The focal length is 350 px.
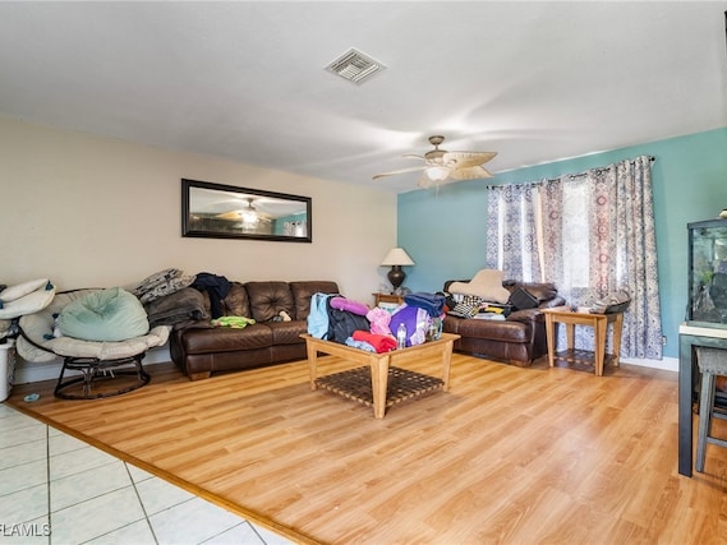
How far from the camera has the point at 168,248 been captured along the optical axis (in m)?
3.86

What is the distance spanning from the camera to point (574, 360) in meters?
3.79

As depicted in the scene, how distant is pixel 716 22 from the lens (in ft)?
5.82

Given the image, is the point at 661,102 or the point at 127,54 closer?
the point at 127,54

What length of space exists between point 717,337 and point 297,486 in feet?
6.71

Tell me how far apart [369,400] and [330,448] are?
586 millimetres

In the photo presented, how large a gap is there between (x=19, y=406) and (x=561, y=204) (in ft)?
17.7

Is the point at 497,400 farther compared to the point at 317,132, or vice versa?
the point at 317,132

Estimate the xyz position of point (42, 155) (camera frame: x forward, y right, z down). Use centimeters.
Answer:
(320, -287, -106)

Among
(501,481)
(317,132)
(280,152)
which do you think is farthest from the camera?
(280,152)

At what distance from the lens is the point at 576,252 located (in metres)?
4.04

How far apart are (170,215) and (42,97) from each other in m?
1.41

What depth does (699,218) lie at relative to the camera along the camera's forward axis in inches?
128

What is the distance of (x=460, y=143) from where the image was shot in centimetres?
354

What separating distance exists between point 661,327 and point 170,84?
4.86 m

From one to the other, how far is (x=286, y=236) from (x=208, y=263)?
3.47 ft

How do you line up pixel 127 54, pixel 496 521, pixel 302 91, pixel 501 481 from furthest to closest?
pixel 302 91
pixel 127 54
pixel 501 481
pixel 496 521

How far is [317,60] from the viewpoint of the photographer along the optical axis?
7.06 feet

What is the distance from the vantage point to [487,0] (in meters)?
1.64

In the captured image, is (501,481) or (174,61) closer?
(501,481)

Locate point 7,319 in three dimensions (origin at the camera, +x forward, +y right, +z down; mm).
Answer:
(2730, -2717, 361)

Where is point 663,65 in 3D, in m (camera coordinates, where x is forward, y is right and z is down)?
(2.17, 1.92, -1.32)

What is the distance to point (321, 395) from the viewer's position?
279 centimetres
